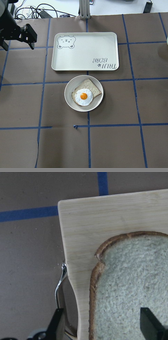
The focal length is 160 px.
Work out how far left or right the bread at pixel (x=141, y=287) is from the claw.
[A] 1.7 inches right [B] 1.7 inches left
A
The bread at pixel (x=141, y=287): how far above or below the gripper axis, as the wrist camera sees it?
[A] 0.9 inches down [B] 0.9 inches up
B
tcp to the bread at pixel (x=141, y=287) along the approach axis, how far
0.7 inches.
